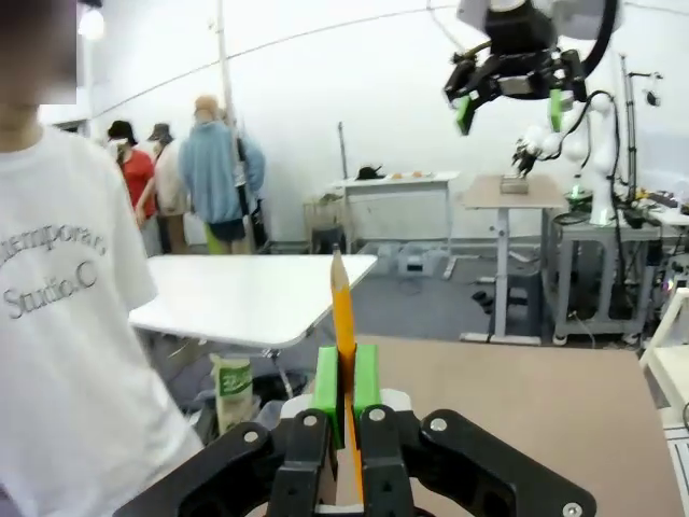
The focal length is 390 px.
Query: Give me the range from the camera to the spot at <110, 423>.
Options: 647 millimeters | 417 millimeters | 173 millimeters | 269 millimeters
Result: 417 millimeters
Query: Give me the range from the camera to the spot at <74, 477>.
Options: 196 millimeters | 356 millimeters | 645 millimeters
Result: 356 millimeters
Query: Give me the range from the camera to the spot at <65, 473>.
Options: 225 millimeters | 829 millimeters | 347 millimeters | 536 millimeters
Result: 347 millimeters
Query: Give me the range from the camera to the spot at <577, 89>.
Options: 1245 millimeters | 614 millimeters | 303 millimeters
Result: 303 millimeters
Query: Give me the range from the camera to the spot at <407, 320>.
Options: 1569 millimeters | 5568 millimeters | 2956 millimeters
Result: 2956 millimeters
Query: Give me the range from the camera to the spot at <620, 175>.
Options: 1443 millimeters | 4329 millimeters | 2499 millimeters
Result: 2499 millimeters
